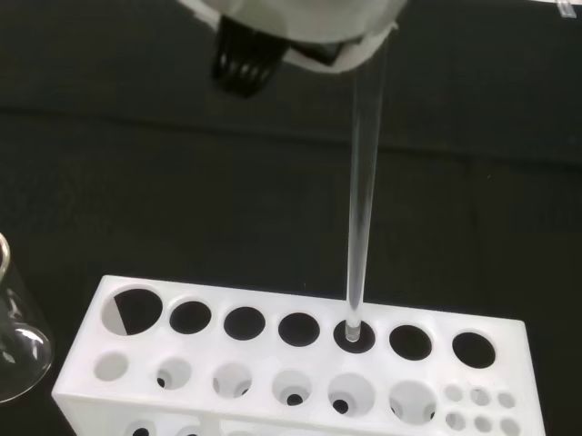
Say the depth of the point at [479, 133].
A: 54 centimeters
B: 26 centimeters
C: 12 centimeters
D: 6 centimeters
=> A
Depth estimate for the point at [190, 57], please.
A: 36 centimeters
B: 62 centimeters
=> B
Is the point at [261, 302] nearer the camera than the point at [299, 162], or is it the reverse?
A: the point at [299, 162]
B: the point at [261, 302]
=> B
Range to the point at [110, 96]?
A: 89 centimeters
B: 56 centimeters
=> B
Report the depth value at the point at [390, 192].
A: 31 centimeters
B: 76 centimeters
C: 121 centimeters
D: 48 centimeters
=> D
